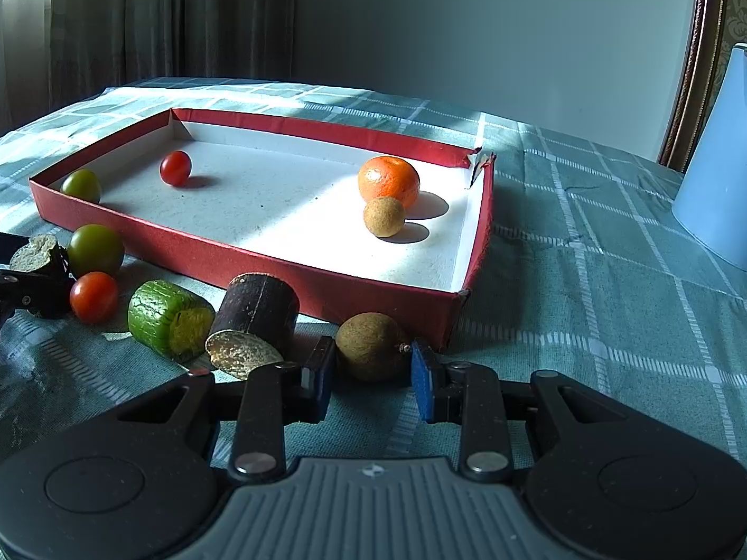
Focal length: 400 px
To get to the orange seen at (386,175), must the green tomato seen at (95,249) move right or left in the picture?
Right
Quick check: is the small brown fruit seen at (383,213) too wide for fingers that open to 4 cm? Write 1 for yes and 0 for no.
0
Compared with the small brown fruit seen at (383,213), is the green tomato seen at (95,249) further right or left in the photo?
Left
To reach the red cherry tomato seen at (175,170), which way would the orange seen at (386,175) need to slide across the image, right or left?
Left
